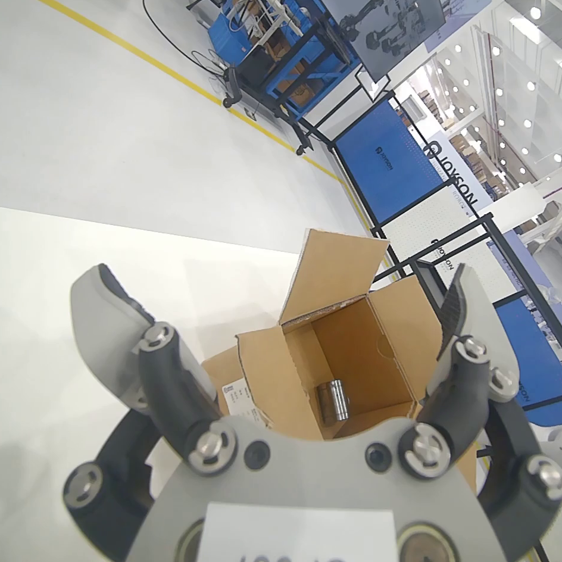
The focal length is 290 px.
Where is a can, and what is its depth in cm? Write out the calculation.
Position in the image: (332, 402)
Endpoints: (328, 381), (338, 426)
Size in the image = √((338 − 328)² + (426 − 381)²) = 46 px
Real size ≈ 8.7 cm
Distance from the camera = focal length × real size / size in the image = 290 × 8.7 / 46 = 54.8 cm
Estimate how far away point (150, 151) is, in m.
1.482
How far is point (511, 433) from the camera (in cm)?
7.3
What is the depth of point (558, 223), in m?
5.443
